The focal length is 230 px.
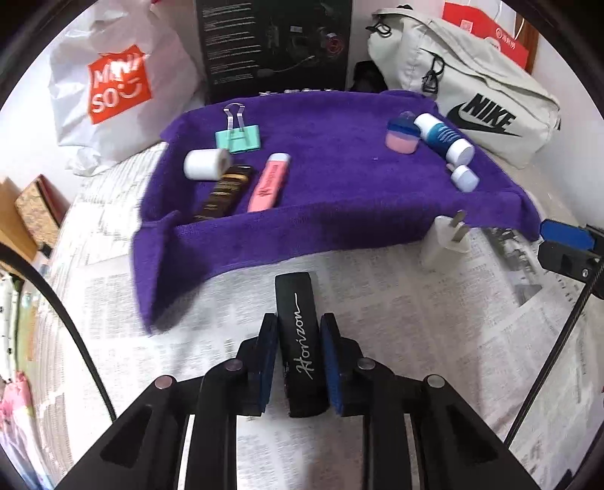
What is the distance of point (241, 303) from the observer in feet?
0.439

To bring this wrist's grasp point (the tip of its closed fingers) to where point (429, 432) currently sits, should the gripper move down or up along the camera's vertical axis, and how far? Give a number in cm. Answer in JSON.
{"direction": "down", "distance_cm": 1.8}

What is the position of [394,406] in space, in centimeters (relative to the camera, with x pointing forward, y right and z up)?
(5.6, 2.9, -4.4)

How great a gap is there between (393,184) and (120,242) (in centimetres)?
24.6

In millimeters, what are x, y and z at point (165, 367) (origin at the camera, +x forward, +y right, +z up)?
(111, -79, -63)

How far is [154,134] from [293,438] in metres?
0.347

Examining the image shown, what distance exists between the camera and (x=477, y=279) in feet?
0.454

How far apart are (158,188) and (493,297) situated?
10.52 inches

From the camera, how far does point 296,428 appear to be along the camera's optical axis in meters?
0.097

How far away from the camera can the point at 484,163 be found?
0.582ft

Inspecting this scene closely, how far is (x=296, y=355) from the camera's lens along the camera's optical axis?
0.106m

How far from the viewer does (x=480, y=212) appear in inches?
5.70

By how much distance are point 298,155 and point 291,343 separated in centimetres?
16.8

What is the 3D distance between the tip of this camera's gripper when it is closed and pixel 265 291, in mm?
27

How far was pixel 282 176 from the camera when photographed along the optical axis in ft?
0.569

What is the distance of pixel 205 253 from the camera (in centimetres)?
12.6

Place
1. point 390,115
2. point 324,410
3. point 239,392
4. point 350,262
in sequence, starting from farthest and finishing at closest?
1. point 390,115
2. point 350,262
3. point 324,410
4. point 239,392

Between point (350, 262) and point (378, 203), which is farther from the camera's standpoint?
point (350, 262)

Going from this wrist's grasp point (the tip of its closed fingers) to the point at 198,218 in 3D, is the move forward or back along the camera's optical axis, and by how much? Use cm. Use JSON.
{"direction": "forward", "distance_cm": 1.9}

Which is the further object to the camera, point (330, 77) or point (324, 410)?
point (330, 77)

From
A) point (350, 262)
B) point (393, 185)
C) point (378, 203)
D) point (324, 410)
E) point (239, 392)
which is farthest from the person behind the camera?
point (393, 185)

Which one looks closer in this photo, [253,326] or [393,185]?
[253,326]

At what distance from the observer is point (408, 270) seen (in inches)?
5.67

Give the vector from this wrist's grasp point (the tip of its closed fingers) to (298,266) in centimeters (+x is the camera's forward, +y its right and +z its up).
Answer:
(1.6, 0.0, 3.2)

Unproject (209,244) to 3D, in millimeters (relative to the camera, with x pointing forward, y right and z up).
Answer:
(123, -50, 10)
